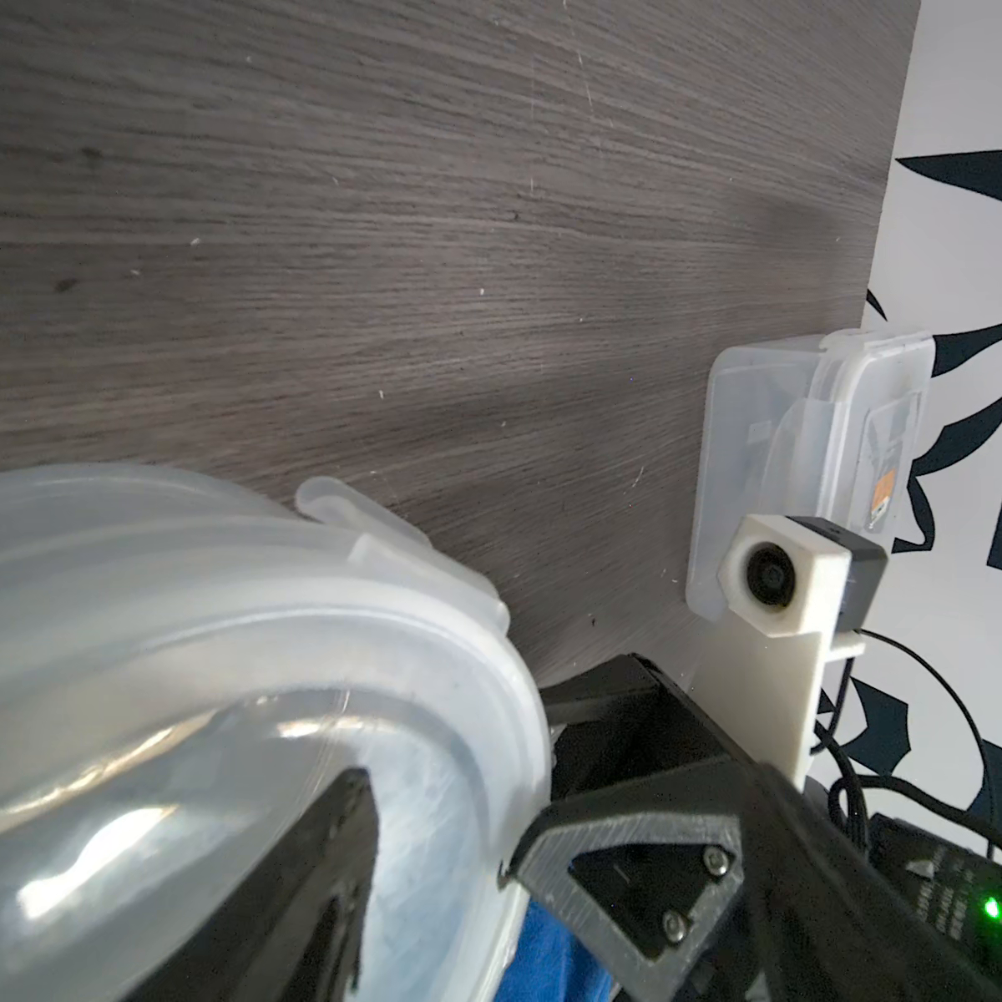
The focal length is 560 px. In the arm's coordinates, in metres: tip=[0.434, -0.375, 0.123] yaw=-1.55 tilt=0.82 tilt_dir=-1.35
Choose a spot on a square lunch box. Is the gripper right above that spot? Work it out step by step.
Square lunch box: pixel (814, 451)
Where the gripper would land: (290, 587)
Offset right in the image ≈ 0.221 m
Offset up in the image ≈ 0.006 m
Image right, in the arm's axes = (cos(yaw), sin(yaw)) = (cos(-1.55), sin(-1.55)) = (0.021, -1.000)
Image up, in the arm's axes = (-sin(yaw), cos(yaw)) = (1.000, 0.021)
Move = offset right * image right + offset up * image up = 0.221 * (0.021, -1.000) + 0.006 * (1.000, 0.021) = (0.011, -0.221) m
New position = tip + move = (0.434, -0.375) + (0.011, -0.221) = (0.445, -0.596) m
Length of the move = sqrt(0.011^2 + (-0.221)^2) = 0.221 m
Lined up (within 0.02 m)? 0.221 >= 0.02, so no
